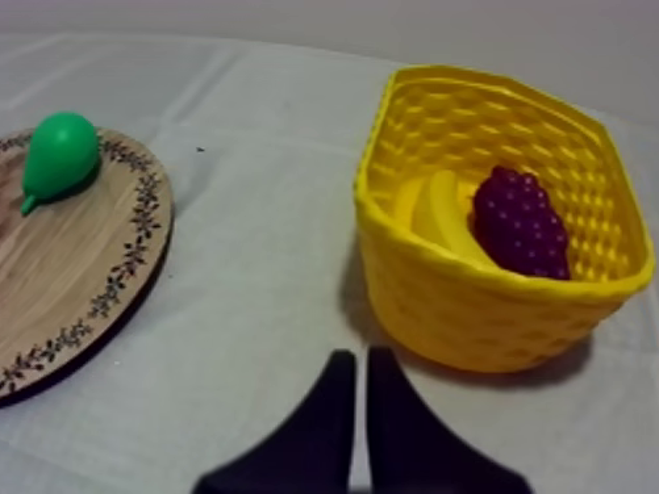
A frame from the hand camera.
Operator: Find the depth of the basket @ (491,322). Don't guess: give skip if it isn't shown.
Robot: 26.0 centimeters
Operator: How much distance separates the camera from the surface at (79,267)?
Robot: 33.9 centimeters
